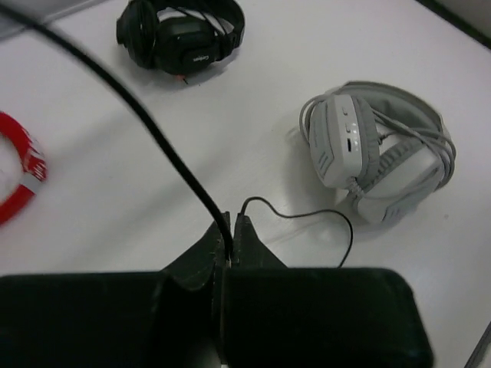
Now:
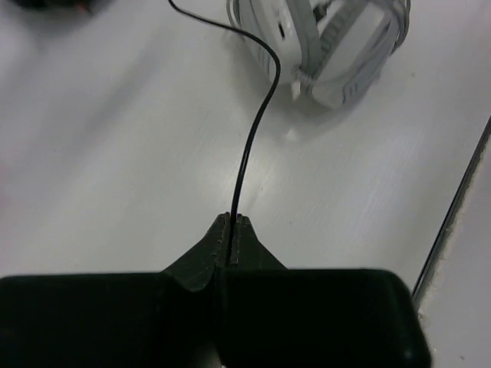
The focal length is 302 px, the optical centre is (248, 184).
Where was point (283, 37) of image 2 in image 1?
[349, 151]
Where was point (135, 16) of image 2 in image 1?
[221, 96]
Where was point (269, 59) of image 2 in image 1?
[329, 165]
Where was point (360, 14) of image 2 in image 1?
[415, 153]
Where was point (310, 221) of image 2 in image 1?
hidden
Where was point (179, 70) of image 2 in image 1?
[243, 148]
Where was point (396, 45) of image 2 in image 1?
[439, 185]
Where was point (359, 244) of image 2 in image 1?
hidden
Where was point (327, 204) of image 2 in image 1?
hidden
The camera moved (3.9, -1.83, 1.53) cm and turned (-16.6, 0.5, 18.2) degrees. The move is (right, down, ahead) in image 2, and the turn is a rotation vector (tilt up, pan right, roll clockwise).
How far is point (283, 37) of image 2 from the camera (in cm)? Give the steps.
In image 1: (349, 151)
Lens distortion: small
Corrected for the turn = (349, 151) rotated by (16.6, -0.5, -18.2) degrees = (324, 25)
Parallax in x = 324 − 283 = 41 px
Pixels from centre = 324 − 248 = 76 px
Depth = (focal length × move right − pixels from centre × move ahead) / parallax = (302 × 3.9 − 76 × 1.53) / 41 = (1177.8 − 116.28) / 41 = 1061.52 / 41 = 25.9 cm
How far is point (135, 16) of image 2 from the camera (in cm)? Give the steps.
In image 1: (221, 96)
Lens distortion: small
Corrected for the turn = (221, 96) rotated by (16.6, -0.5, -18.2) degrees = (170, 7)
Parallax in x = 170 − 135 = 35 px
Pixels from centre = 170 − 248 = -78 px
Depth = (focal length × move right − pixels from centre × move ahead) / parallax = (302 × 3.9 − (-78) × 1.53) / 35 = (1177.8 − (-119.34)) / 35 = 1297.14 / 35 = 37.1 cm
